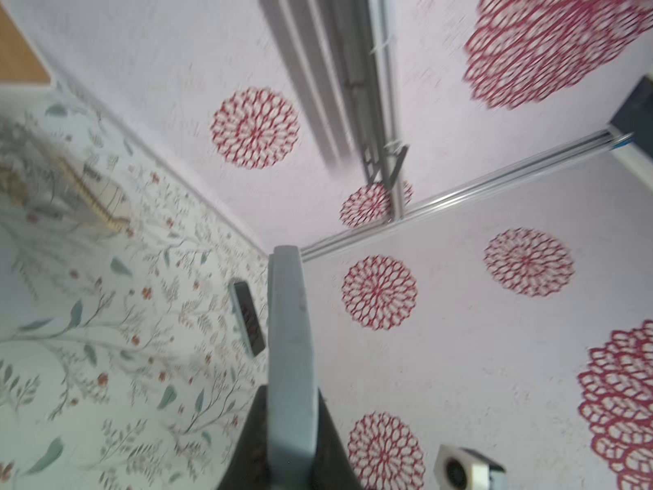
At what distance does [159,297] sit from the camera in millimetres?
342

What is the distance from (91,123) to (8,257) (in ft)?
0.662

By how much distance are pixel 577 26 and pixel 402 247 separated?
0.528m

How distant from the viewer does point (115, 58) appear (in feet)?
1.107

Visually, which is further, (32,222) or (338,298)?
(338,298)

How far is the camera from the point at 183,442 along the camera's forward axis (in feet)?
1.023

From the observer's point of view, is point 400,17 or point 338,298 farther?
point 338,298

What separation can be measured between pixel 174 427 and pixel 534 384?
0.723 meters

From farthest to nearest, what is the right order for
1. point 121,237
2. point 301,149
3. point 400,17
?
point 301,149 > point 400,17 > point 121,237

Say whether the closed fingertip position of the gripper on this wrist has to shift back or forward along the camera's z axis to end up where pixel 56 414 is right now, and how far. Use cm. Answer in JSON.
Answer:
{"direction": "forward", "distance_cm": 10.5}

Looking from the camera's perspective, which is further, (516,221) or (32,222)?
(516,221)

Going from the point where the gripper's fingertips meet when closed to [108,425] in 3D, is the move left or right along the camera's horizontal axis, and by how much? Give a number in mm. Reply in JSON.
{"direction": "left", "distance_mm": 194}

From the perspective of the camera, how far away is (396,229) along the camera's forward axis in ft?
2.896

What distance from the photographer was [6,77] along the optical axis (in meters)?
0.187

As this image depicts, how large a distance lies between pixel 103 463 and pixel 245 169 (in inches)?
19.87

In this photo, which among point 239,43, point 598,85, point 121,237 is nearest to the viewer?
point 121,237

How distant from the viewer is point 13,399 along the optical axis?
0.177 m

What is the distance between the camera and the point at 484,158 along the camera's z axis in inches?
30.53

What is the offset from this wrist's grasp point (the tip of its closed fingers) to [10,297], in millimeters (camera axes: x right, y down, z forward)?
(-244, -9, 97)

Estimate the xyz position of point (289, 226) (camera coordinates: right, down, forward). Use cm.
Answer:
(-11.8, -5.3, 80.6)

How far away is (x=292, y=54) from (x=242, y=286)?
40.1 cm

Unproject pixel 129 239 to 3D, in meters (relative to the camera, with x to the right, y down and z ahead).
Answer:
(-0.253, -0.007, 0.322)

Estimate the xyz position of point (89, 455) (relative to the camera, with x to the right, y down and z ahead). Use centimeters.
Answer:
(-20.6, 17.2, 21.5)

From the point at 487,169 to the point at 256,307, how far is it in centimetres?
71.7

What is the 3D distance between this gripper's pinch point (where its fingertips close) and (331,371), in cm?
73.5

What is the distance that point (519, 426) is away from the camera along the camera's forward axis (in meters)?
0.639

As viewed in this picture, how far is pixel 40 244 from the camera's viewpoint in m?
0.223
